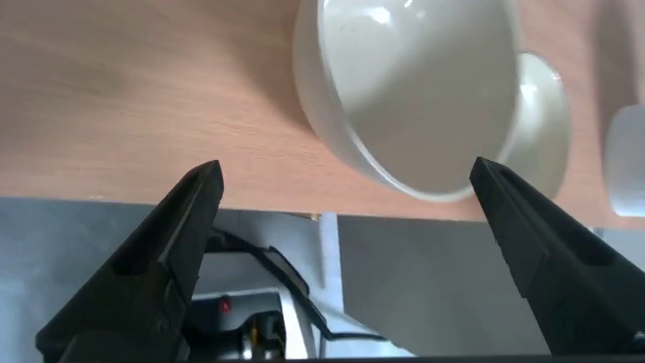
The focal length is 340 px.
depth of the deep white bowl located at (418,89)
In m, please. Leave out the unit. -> 0.213
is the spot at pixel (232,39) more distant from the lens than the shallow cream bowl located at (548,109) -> no
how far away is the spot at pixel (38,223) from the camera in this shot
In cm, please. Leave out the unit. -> 69.6
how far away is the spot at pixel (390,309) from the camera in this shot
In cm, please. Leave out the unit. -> 83.5
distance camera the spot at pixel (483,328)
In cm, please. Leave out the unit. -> 60.7
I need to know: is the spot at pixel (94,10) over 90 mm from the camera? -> yes
